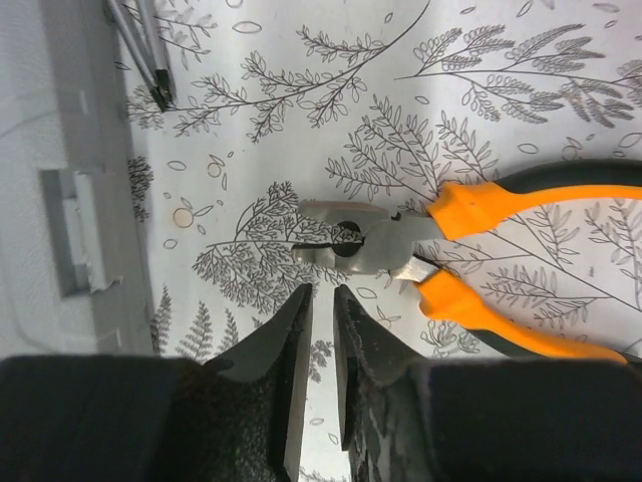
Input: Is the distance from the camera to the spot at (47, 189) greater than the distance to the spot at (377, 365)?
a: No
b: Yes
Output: b
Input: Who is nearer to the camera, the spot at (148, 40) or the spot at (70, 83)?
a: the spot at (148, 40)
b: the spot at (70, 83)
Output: b
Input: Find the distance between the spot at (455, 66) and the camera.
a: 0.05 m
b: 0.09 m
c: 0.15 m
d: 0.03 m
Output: c
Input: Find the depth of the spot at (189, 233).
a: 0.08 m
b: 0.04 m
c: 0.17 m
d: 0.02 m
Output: c
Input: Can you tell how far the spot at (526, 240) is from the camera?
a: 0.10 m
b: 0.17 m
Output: b
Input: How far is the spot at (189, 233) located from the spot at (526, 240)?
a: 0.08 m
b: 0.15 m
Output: b
